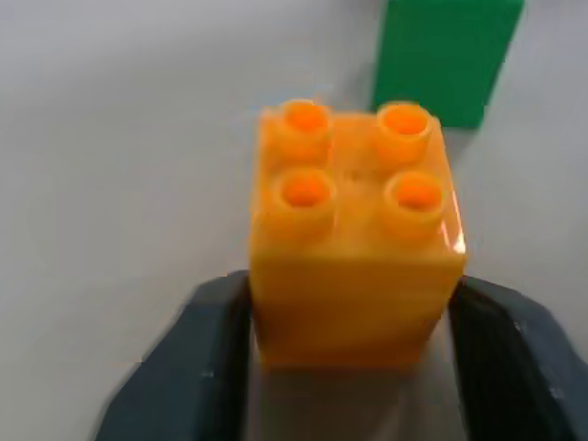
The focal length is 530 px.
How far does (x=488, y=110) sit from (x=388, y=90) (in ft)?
0.104

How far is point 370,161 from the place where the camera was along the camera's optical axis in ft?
0.291

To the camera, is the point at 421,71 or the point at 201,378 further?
the point at 421,71

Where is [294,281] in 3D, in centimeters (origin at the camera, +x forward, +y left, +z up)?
(8.2, 0.0, -1.0)

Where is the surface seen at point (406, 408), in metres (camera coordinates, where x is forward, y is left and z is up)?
(0.095, -0.021, -0.035)

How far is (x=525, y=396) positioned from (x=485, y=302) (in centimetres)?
1.9

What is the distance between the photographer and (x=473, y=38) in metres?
0.129

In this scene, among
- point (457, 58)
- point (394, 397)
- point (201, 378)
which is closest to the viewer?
point (201, 378)

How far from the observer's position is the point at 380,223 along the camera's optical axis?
8.0 centimetres

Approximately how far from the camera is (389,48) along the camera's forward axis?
135 mm

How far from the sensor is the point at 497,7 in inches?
4.82

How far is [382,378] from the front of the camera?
98 millimetres

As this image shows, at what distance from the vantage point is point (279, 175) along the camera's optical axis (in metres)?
0.081

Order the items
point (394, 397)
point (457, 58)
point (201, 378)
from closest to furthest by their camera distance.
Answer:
point (201, 378), point (394, 397), point (457, 58)

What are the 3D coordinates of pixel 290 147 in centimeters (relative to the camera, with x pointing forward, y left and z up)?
(8.8, 0.0, 1.2)

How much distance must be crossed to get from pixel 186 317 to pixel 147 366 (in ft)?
0.036

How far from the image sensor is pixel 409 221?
7.5 centimetres

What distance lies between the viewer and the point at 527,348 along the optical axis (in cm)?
6.6

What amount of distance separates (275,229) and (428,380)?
45mm

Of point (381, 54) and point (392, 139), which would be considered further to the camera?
point (381, 54)
